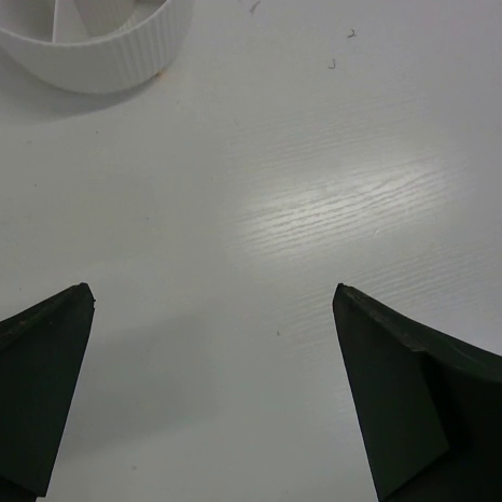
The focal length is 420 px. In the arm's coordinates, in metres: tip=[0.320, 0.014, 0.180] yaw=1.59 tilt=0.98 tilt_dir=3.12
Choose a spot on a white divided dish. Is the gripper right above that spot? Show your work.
White divided dish: at (120, 49)
Spot straight below the gripper: (207, 292)
Gap right in the image ~ -0.051 m
Gap up in the image ~ 0.143 m
Image right, in the arm's axes = (cos(yaw), sin(yaw)) = (cos(1.59), sin(1.59)) = (-0.019, 1.000)
Image up, in the arm's axes = (-sin(yaw), cos(yaw)) = (-1.000, -0.019)
Move = gap right * image right + gap up * image up = -0.051 * (-0.019, 1.000) + 0.143 * (-1.000, -0.019) = (-0.142, -0.054) m
Target = tip + move = (0.320, 0.014) + (-0.142, -0.054) = (0.178, -0.040) m
Length of the move = sqrt((-0.142)**2 + (-0.054)**2) = 0.152 m
Lined up (within 0.02 m)? 0.152 >= 0.02, so no
